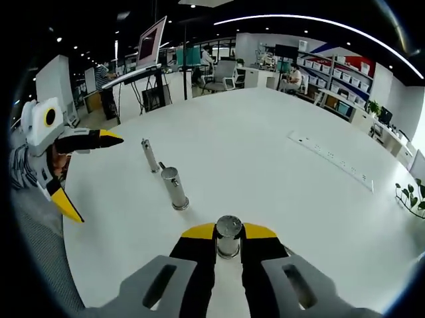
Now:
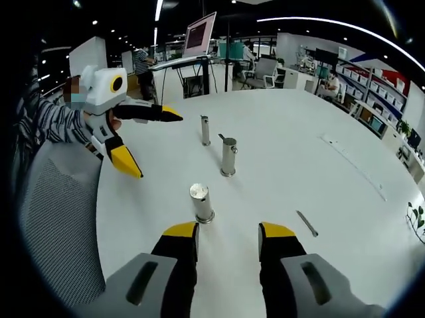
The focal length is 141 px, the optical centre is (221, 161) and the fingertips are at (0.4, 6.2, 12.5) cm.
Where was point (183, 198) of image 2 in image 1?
[142, 235]
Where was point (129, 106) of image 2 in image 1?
[68, 138]
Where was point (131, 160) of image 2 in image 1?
[69, 205]
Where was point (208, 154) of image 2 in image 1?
[158, 182]
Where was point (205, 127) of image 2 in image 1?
[148, 153]
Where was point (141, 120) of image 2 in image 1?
[83, 151]
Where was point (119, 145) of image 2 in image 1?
[56, 189]
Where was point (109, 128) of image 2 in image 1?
[49, 170]
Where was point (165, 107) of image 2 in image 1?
[102, 132]
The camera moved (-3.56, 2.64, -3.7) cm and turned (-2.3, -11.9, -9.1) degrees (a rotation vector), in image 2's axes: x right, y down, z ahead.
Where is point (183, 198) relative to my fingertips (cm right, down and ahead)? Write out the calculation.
Match in image 1: (142, 235)
Lens distortion: too large to triangulate
Depth by eye ≈ 20.2 cm
Right of the camera ≈ -5.7 cm
Down from the camera ≈ 5.5 cm
Offset = (right, down, depth) - fingertips = (-5.7, 5.5, 20.2) - (0.4, 6.2, 12.5) = (-6.1, -0.7, 7.7) cm
Would closing now pinch that exact spot? no
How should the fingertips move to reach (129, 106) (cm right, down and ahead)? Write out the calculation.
Match in image 1: (68, 138)
Lens distortion: too large to triangulate
Depth by eye ≈ 18.8 cm
Right of the camera ≈ -15.7 cm
Down from the camera ≈ -9.4 cm
Offset = (right, down, depth) - fingertips = (-15.7, -9.4, 18.8) - (0.4, 6.2, 12.5) = (-16.1, -15.6, 6.3) cm
Would closing now pinch that exact spot? no
